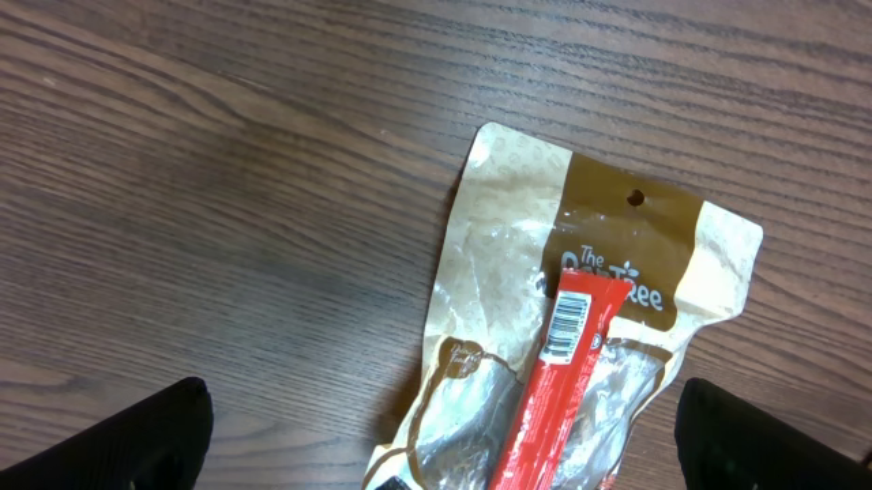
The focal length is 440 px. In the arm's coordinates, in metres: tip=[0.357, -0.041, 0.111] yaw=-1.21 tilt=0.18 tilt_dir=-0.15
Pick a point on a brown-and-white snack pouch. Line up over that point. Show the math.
Brown-and-white snack pouch: at (552, 211)
Where the gripper would land: (414, 242)
Error right in the picture ≈ 0.062 m
Error up in the picture ≈ 0.017 m
Picture right, in the arm's axes = (cos(yaw), sin(yaw)) = (cos(-1.21), sin(-1.21)) = (0.353, -0.936)
Picture up, in the arm's axes = (-sin(yaw), cos(yaw)) = (0.936, 0.353)
Move = error right × picture right + error up × picture up = 0.062 × (0.353, -0.936) + 0.017 × (0.936, 0.353) = (0.038, -0.052) m
Goal = tip + move = (0.357, -0.041) + (0.038, -0.052) = (0.395, -0.093) m
Length of the move = √(0.038² + (-0.052)²) = 0.064 m
Lined up already (within 0.02 m)? 0.064 ≥ 0.02, so no
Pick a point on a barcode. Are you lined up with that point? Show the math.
Barcode: at (574, 301)
Where the gripper would land: (414, 242)
Error right in the picture ≈ 0.067 m
Error up in the picture ≈ -0.018 m
Picture right, in the arm's axes = (cos(yaw), sin(yaw)) = (cos(-1.21), sin(-1.21)) = (0.353, -0.936)
Picture up, in the arm's axes = (-sin(yaw), cos(yaw)) = (0.936, 0.353)
Move = error right × picture right + error up × picture up = 0.067 × (0.353, -0.936) + (-0.018) × (0.936, 0.353) = (0.007, -0.069) m
Goal = tip + move = (0.357, -0.041) + (0.007, -0.069) = (0.364, -0.110) m
Length of the move = √(0.007² + (-0.069)²) = 0.069 m
Lined up (within 0.02 m)? 0.069 ≥ 0.02, so no
